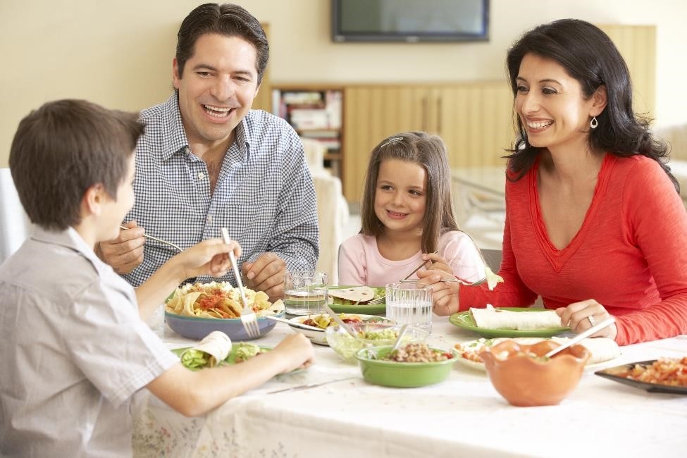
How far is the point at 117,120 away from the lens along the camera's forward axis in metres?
1.38

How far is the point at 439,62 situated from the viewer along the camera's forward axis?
8672mm

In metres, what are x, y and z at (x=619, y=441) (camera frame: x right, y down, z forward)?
(0.37, 0.28, 1.13)

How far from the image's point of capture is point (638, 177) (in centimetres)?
187

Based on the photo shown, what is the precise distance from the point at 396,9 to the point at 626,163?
679 centimetres

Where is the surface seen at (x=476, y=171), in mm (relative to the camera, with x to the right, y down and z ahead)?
(1019, -439, 6531)

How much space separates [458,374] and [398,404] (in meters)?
0.20

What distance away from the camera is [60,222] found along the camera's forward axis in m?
1.33

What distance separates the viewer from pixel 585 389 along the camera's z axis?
1.35 metres

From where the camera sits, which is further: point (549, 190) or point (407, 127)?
point (407, 127)

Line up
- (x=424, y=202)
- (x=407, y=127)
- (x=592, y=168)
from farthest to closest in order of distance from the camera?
(x=407, y=127) → (x=424, y=202) → (x=592, y=168)

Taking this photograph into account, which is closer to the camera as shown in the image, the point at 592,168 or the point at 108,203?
the point at 108,203

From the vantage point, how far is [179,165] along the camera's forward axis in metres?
2.29

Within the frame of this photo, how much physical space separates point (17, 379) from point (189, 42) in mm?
1214

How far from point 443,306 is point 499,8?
726 centimetres

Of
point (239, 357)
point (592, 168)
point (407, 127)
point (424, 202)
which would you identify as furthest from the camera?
point (407, 127)

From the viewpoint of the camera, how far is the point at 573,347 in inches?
54.2

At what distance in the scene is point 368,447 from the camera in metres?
1.19

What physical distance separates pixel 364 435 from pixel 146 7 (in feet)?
26.4

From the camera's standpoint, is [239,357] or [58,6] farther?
[58,6]

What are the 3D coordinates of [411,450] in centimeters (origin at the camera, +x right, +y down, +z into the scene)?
(9, 30, 116)

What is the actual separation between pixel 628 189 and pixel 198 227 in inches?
43.7

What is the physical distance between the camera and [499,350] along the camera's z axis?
1376 mm
